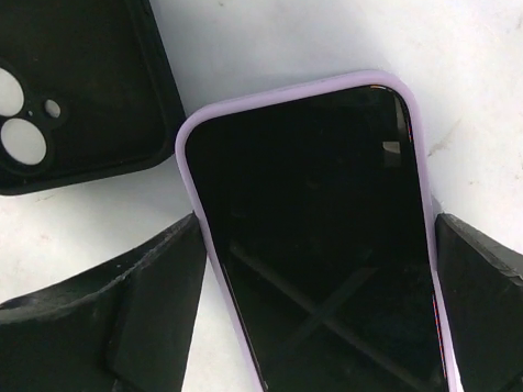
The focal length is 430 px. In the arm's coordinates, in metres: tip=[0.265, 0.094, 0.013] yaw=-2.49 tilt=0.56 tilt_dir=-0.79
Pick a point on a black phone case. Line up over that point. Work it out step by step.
Black phone case: pixel (60, 14)
Spot straight below the gripper: (322, 225)
Error right in the image ≈ -0.080 m
Error up in the image ≈ 0.070 m
Image right, in the arm's axes = (cos(yaw), sin(yaw)) = (cos(-2.49), sin(-2.49)) = (-0.795, -0.606)
Image up, in the arm's axes = (-sin(yaw), cos(yaw)) = (0.606, -0.795)
Move = error right × image right + error up × image up = -0.080 × (-0.795, -0.606) + 0.070 × (0.606, -0.795) = (0.106, -0.007) m
Target = tip + move = (0.265, 0.094) + (0.106, -0.007) = (0.371, 0.087) m
Length of the move = √(0.106² + (-0.007)²) = 0.106 m
Lined up already (within 0.02 m)? 0.106 ≥ 0.02, so no
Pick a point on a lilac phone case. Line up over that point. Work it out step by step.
Lilac phone case: pixel (354, 80)
Spot straight below the gripper: (322, 225)
Error right in the image ≈ 0.010 m
Error up in the image ≈ 0.050 m
Image right, in the arm's axes = (cos(yaw), sin(yaw)) = (cos(-2.49), sin(-2.49)) = (-0.795, -0.606)
Image up, in the arm's axes = (-sin(yaw), cos(yaw)) = (0.606, -0.795)
Move = error right × image right + error up × image up = 0.010 × (-0.795, -0.606) + 0.050 × (0.606, -0.795) = (0.022, -0.046) m
Target = tip + move = (0.265, 0.094) + (0.022, -0.046) = (0.287, 0.048) m
Length of the move = √(0.022² + (-0.046)²) = 0.051 m
Lined up already (within 0.02 m)? 0.051 ≥ 0.02, so no
